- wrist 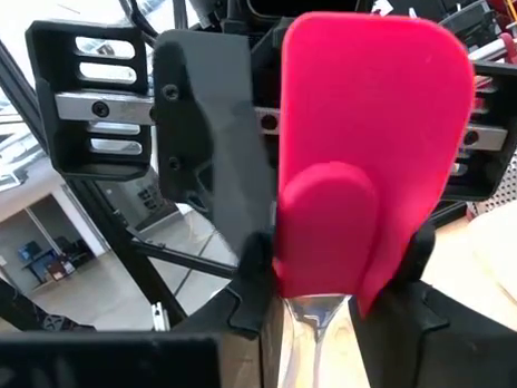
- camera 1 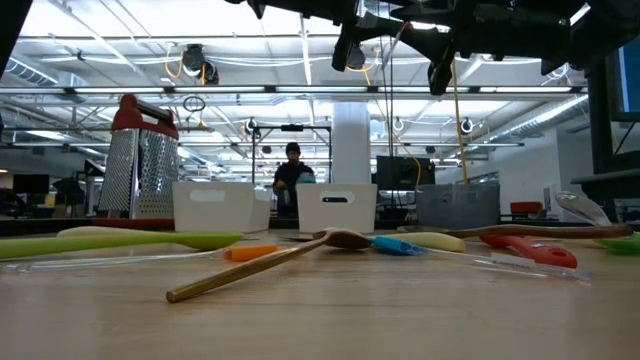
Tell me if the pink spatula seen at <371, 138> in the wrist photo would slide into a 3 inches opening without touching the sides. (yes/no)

Yes.

